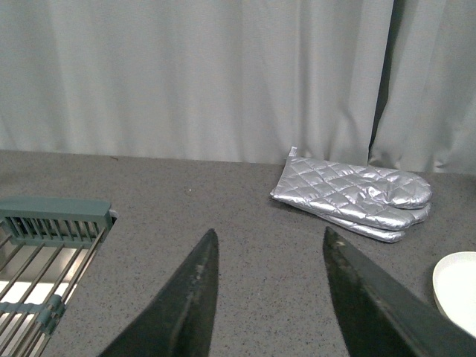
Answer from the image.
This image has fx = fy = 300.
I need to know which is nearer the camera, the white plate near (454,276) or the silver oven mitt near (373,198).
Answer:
the white plate
